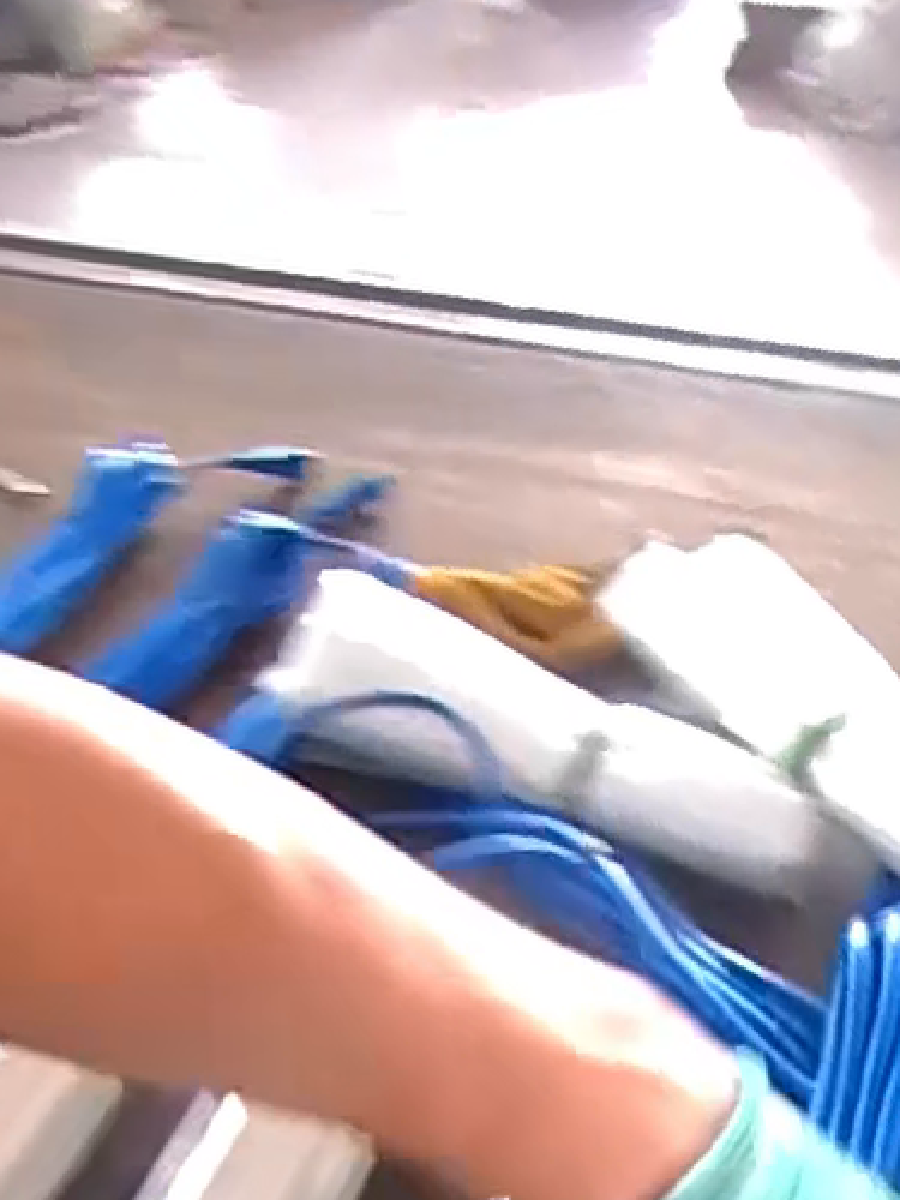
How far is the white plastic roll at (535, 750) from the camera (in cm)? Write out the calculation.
Endpoints: (282, 642), (848, 899)
Actual size ≈ 36.3 cm
Size in the image = √((848 − 282)² + (899 − 642)²) = 622 px
Focal length ≈ 1540 px
Depth = focal length × actual size ÷ size in the image = 1540 × 36.3 ÷ 622 = 89.9 cm
